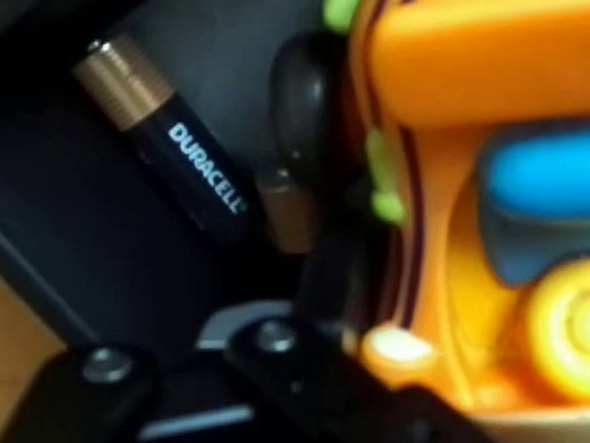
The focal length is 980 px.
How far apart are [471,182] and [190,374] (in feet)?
0.150

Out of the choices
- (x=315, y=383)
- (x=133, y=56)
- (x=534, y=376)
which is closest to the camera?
(x=315, y=383)

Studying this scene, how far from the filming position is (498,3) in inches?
4.51

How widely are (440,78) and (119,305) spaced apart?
8.8cm

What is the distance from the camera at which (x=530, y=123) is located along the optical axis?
0.417 ft

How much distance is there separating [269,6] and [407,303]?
0.076 metres

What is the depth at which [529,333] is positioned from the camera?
0.135 m

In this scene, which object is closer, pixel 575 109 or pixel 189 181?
pixel 575 109

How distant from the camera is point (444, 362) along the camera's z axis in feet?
0.451

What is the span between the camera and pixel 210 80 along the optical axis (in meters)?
0.200

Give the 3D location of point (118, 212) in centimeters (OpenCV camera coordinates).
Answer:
(-3.3, -0.2, 19.3)

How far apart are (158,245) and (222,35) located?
4.3 centimetres

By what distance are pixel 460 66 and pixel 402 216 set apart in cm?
2.8

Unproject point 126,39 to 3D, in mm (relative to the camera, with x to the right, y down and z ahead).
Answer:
(-33, -36, 194)

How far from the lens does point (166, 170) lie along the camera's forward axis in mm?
199

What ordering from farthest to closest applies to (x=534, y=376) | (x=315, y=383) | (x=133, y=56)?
1. (x=133, y=56)
2. (x=534, y=376)
3. (x=315, y=383)

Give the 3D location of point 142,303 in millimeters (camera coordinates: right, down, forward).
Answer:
(-28, 15, 189)

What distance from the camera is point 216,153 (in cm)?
20.2

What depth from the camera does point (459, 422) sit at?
96mm

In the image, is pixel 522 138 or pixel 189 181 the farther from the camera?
pixel 189 181

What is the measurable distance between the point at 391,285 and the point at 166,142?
70 mm

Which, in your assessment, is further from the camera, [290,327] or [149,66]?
[149,66]

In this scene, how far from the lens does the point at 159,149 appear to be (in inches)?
7.74
